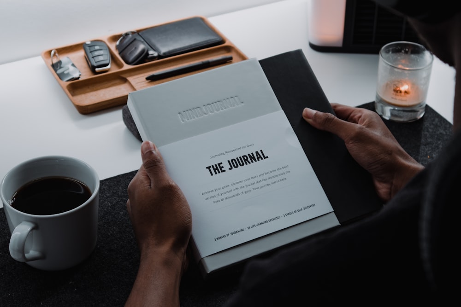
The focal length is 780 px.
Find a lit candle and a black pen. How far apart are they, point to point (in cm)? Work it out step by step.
Lit candle: at (401, 93), depth ≈ 102.5 cm
Black pen: at (189, 68), depth ≈ 110.2 cm
Difference across the image ≈ 28.5 cm
Depth difference = 110.2 − 102.5 = 7.7 cm
Distance = √(difference across the image² + depth difference²) = √(28.5² + 7.7²) = 29.5 cm
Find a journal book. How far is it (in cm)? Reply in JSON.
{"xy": [252, 157], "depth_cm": 86.6}
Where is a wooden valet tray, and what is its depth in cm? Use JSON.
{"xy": [127, 74], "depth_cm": 110.7}
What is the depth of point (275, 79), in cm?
92.0
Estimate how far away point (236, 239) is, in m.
0.821
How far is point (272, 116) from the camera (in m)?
0.894
